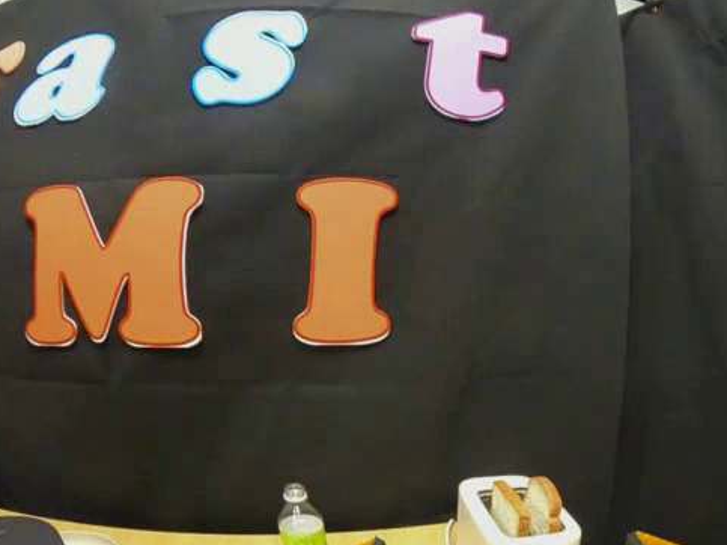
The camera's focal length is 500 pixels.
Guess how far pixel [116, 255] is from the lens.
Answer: 77.5 centimeters, roughly.
